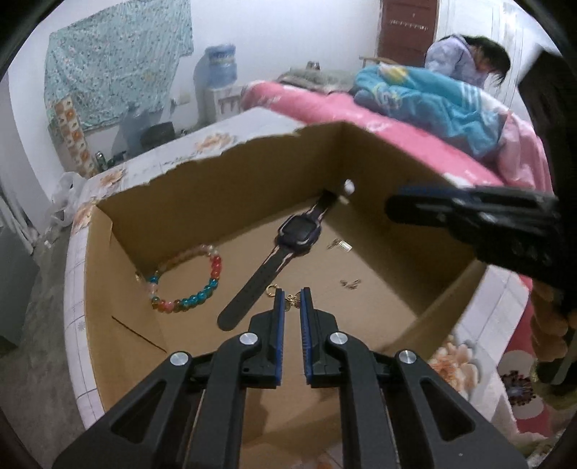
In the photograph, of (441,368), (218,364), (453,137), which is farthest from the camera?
(453,137)

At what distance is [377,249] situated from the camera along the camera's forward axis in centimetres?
25.6

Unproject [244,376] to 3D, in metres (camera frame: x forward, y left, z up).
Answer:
(0.063, 0.014, -0.044)

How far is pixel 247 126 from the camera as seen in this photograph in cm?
50.3

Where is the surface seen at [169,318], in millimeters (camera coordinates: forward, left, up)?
(196, 122, -76)

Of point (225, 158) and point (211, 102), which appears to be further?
point (211, 102)

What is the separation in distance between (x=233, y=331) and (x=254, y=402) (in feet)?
0.231

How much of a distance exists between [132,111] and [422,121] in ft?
6.235

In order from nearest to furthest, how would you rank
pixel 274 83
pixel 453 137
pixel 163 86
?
pixel 453 137
pixel 274 83
pixel 163 86

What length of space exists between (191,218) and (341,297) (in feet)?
0.574

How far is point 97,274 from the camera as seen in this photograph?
109 mm

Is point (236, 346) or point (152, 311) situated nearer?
point (236, 346)

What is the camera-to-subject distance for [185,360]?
6.3 centimetres

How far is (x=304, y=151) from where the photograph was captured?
24.5 cm

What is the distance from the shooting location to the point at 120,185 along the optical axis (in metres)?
0.360

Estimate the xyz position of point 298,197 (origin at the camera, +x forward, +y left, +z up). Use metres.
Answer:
(0.290, -0.013, 0.061)

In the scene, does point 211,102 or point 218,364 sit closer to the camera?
point 218,364

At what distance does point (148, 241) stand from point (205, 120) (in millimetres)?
1970

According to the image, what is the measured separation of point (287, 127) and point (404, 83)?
49.4 cm

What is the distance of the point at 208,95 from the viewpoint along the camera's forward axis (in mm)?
1452

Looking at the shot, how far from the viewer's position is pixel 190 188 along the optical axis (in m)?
0.195

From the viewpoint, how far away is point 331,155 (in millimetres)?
271

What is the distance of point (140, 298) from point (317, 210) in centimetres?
23.2
